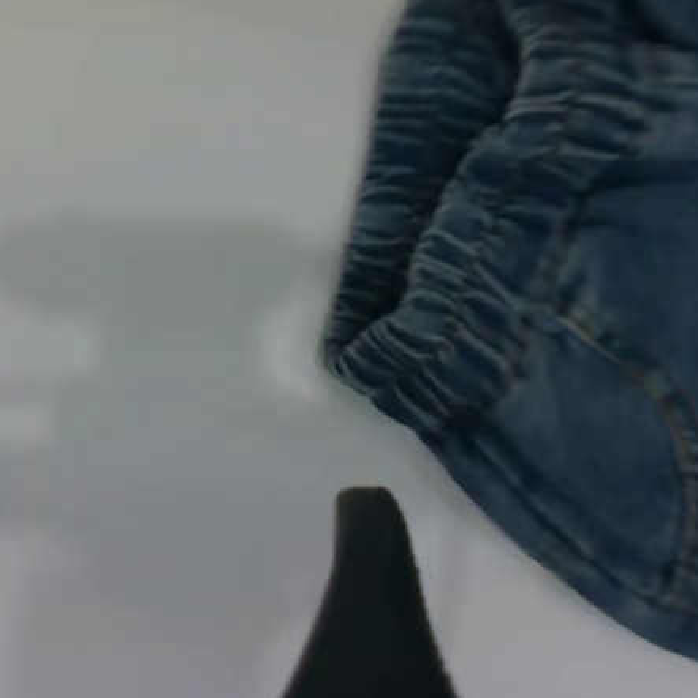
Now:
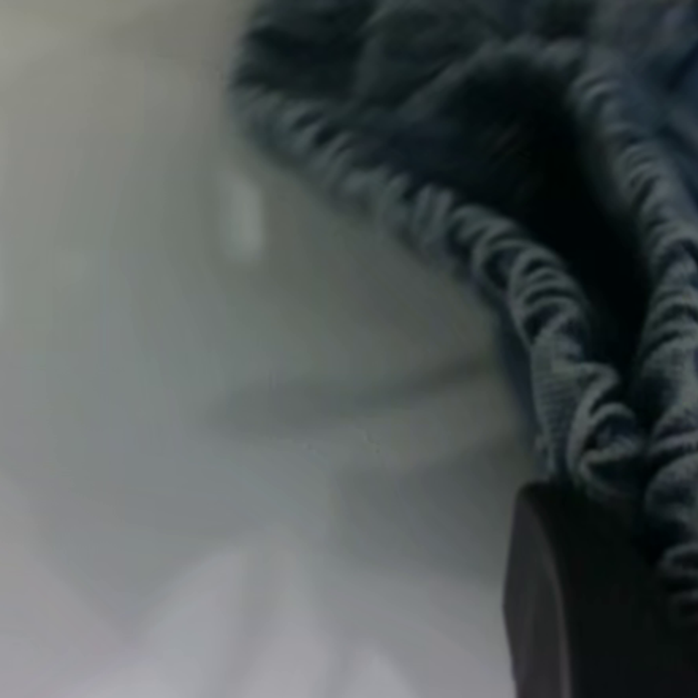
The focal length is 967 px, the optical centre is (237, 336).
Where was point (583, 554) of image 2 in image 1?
on the gripper
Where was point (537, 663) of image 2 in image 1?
on the gripper
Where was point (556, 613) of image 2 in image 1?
on the gripper
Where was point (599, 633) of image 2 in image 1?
on the gripper
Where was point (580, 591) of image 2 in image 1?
on the gripper
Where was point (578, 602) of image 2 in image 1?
on the gripper
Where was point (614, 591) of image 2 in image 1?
on the gripper
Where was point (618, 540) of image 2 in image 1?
on the gripper
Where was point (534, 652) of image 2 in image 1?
on the gripper
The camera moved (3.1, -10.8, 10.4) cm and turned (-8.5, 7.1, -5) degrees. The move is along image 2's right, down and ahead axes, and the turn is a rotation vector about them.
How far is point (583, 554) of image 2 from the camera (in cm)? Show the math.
In image 1: it moves with the camera, so can't triangulate
Depth by eye ≈ 10.7 cm
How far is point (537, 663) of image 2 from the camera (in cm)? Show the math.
In image 1: it moves with the camera, so can't triangulate
Depth by eye ≈ 11.4 cm
